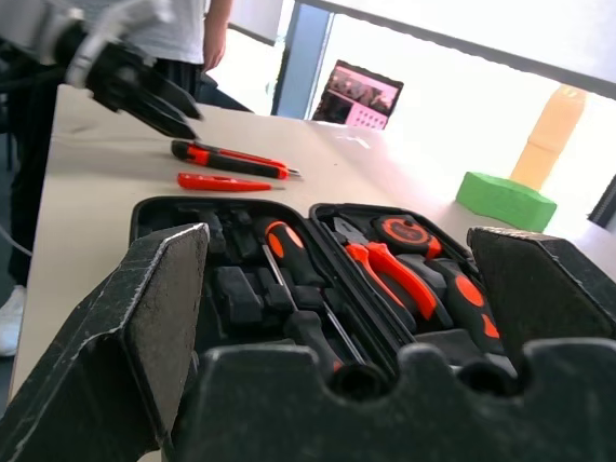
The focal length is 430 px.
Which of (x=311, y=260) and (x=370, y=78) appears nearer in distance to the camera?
(x=311, y=260)

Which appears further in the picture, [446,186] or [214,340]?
[446,186]

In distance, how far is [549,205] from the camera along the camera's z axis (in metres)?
0.597

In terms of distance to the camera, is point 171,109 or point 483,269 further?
point 171,109

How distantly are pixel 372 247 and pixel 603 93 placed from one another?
0.569 m

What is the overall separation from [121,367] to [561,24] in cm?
103.2

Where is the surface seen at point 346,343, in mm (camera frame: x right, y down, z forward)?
(24, 70, 268)

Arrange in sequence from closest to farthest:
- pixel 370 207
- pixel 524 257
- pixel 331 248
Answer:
pixel 524 257 → pixel 331 248 → pixel 370 207

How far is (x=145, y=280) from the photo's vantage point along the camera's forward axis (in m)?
0.067

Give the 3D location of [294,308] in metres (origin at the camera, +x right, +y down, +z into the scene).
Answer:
(-0.009, 0.049, 0.277)

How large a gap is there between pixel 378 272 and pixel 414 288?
0.115 ft

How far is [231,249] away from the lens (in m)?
0.340

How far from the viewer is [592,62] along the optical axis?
0.786m

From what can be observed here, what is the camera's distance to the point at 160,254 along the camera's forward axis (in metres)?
0.073

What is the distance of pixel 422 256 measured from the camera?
396 millimetres

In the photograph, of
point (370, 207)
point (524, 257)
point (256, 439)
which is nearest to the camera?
point (256, 439)

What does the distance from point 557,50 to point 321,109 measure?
2.066 feet

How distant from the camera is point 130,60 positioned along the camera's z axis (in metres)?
0.400

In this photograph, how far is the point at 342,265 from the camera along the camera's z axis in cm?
32.9

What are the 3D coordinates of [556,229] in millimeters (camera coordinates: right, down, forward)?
(409, -3, 696)

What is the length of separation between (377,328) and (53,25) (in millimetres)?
375

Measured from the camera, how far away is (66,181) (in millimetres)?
406

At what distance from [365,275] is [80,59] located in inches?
12.48
